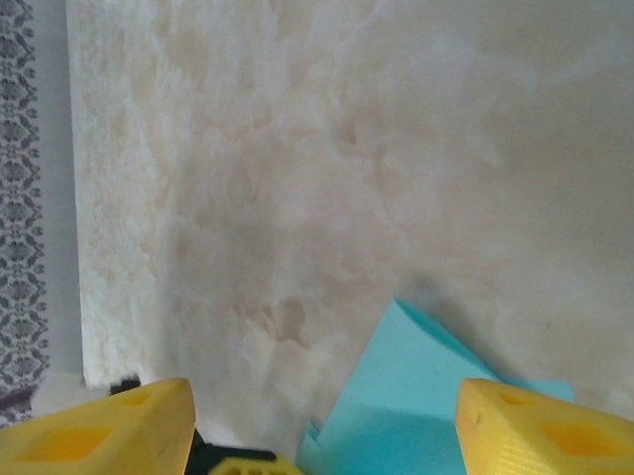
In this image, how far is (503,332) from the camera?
14.2 cm

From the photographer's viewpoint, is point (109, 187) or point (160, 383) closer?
point (160, 383)

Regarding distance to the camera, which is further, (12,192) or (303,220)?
(12,192)

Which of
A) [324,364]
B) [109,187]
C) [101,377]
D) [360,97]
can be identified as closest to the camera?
[360,97]

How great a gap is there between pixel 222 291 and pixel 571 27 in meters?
0.24

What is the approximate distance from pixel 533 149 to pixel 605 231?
0.110 feet

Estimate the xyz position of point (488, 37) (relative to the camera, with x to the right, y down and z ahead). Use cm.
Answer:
(5.9, -6.9, 14.3)

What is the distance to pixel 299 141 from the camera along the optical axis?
22.1 centimetres

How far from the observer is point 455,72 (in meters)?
0.15

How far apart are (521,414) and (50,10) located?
81.4 centimetres

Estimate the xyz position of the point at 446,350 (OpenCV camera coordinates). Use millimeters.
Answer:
(47, 41, 151)

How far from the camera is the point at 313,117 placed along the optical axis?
21.3 centimetres

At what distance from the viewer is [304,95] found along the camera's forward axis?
0.711 feet

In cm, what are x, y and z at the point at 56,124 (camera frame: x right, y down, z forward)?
(-40.6, -17.6, 64.8)

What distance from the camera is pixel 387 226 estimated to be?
17.9 cm

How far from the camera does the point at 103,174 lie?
0.50 meters

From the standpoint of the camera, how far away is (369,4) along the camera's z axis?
0.596ft

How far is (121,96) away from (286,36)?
28.6 cm

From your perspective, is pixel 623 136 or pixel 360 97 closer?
pixel 623 136

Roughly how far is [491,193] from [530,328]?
4.8 centimetres

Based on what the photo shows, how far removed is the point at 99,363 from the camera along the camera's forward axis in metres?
0.56

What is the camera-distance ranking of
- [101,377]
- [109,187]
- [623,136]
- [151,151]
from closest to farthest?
1. [623,136]
2. [151,151]
3. [109,187]
4. [101,377]

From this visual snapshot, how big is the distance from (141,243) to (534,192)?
1.221 feet
